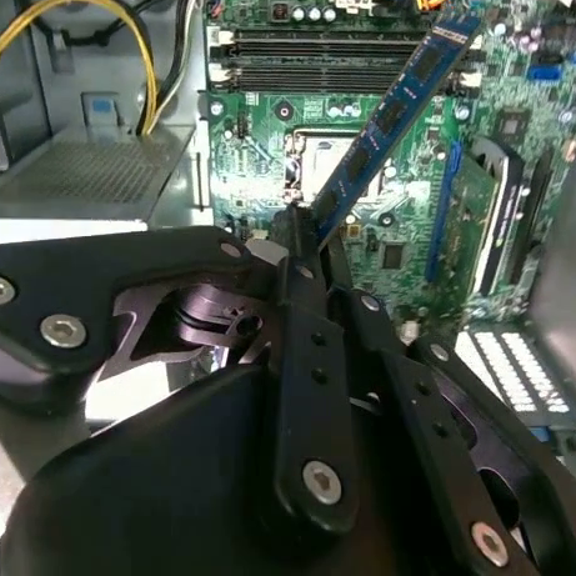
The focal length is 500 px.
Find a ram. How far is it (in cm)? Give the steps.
Pixel: (396, 108)
Edges: (315, 221), (467, 14)
Size in pixels = √((467 - 315)² + (221 - 14)²) = 257 px
Real size ≈ 7.2 cm
Distance = focal length · real size / size in pixels = 500 · 7.2 / 257 = 14.0 cm
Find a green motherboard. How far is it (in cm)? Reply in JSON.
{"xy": [260, 164], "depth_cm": 33.4}
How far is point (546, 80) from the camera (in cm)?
29.9
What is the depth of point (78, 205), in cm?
21.6
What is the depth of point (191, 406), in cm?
7.7
